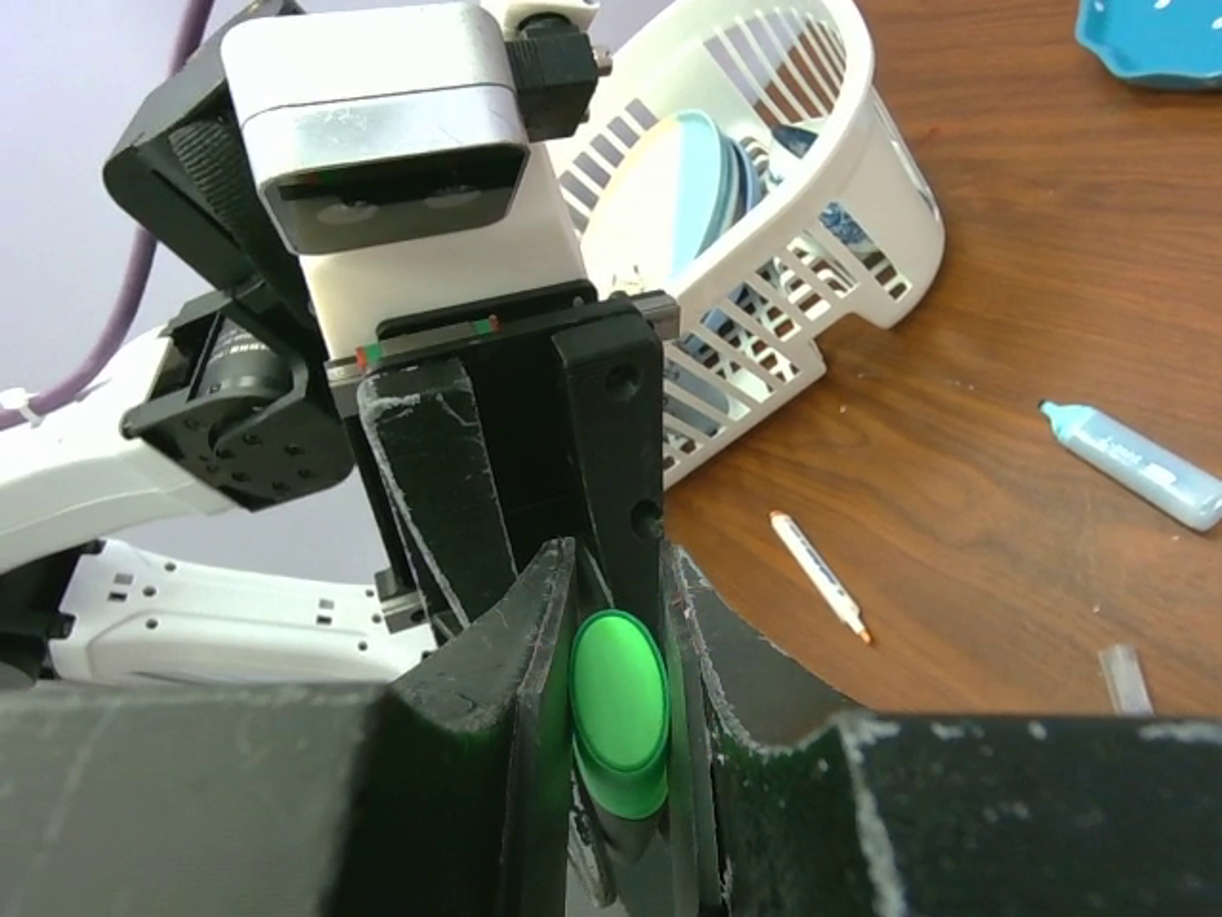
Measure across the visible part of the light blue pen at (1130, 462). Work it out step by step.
Real span ≈ 2.4 cm
Endpoints: (1119, 482), (1144, 438)
Apparent span = √((1144 - 1119)² + (482 - 438)²) = 51 px
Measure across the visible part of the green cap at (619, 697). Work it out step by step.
Real span ≈ 3.2 cm
Endpoints: (611, 610), (631, 819)
Apparent span = √((631 - 611)² + (819 - 610)²) = 210 px
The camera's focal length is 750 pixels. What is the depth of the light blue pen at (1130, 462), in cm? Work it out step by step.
Distance = focal length · real span / apparent span = 750 · 2.4 / 51 = 35.3 cm
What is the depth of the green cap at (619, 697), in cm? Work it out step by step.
Distance = focal length · real span / apparent span = 750 · 3.2 / 210 = 11.4 cm
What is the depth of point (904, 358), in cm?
48.8
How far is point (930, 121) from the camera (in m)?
0.555
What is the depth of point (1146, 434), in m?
0.367
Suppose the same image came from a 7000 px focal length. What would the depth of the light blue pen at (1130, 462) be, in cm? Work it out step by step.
Distance = focal length · real span / apparent span = 7000 · 2.4 / 51 = 329.4 cm
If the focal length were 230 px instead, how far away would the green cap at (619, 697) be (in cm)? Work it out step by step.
Distance = focal length · real span / apparent span = 230 · 3.2 / 210 = 3.5 cm
